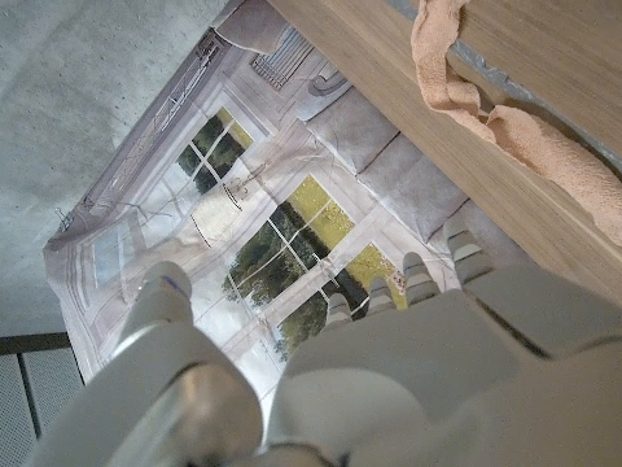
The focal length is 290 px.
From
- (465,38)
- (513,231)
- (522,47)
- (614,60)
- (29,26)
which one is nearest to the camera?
(614,60)

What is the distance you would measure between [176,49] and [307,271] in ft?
2.654

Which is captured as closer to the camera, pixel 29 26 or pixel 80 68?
pixel 29 26

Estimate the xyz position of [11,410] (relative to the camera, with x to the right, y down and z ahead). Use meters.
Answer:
(-1.112, 0.611, 1.180)

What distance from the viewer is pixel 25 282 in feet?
3.947

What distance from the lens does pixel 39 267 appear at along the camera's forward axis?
1.196m

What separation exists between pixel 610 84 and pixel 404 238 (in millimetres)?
348

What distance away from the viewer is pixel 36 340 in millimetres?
1405

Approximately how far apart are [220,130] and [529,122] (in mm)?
706

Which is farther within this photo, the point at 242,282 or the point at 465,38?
the point at 242,282

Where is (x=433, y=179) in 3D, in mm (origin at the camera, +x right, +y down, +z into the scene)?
(227, -91, 514)

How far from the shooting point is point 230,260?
63.4 centimetres

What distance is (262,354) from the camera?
0.506m

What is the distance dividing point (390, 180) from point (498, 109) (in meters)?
0.291

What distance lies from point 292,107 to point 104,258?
23.32 inches

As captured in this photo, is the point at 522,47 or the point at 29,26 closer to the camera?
the point at 522,47

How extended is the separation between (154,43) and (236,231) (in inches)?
24.70

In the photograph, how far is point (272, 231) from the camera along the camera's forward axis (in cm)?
62.1

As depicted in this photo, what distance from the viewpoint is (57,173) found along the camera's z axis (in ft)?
3.284

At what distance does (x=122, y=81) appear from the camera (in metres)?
0.923

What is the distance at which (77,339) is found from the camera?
0.738 m

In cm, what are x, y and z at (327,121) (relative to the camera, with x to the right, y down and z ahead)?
(3.9, -22.9, 64.8)

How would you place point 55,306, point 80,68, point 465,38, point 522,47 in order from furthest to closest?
point 55,306 → point 80,68 → point 465,38 → point 522,47
